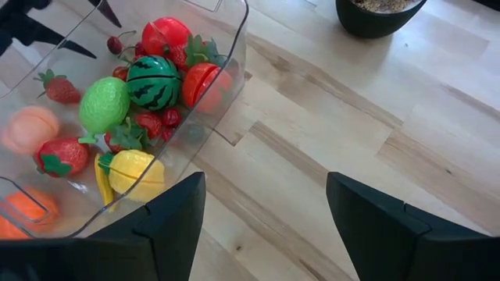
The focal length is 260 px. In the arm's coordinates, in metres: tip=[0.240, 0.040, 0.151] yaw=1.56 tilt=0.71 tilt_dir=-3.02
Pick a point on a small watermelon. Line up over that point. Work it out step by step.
Small watermelon: at (153, 78)
Going straight down, the gripper lands at: (277, 211)
Error right in the image ≈ -0.125 m
Error up in the image ≈ 0.133 m
Image right, in the arm's axes = (cos(yaw), sin(yaw)) = (cos(1.56), sin(1.56)) = (0.011, 1.000)
Image up, in the arm's axes = (-sin(yaw), cos(yaw)) = (-1.000, 0.011)
Move = error right × image right + error up × image up = -0.125 × (0.011, 1.000) + 0.133 × (-1.000, 0.011) = (-0.134, -0.124) m
New position = tip + move = (0.240, 0.040) + (-0.134, -0.124) = (0.106, -0.084) m
Distance to move = √((-0.134)² + (-0.124)²) = 0.183 m
Lined up to begin with (within 0.02 m)? 0.183 ≥ 0.02, so no
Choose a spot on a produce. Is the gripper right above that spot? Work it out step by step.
Produce: at (123, 166)
Going straight down, the gripper lands at: (277, 211)
Error right in the image ≈ -0.146 m
Error up in the image ≈ 0.039 m
Image right, in the arm's axes = (cos(yaw), sin(yaw)) = (cos(1.56), sin(1.56)) = (0.011, 1.000)
Image up, in the arm's axes = (-sin(yaw), cos(yaw)) = (-1.000, 0.011)
Move = error right × image right + error up × image up = -0.146 × (0.011, 1.000) + 0.039 × (-1.000, 0.011) = (-0.041, -0.146) m
New position = tip + move = (0.240, 0.040) + (-0.041, -0.146) = (0.199, -0.106) m
Distance to move = √((-0.041)² + (-0.146)²) = 0.152 m
Lined up (within 0.02 m)? 0.152 ≥ 0.02, so no
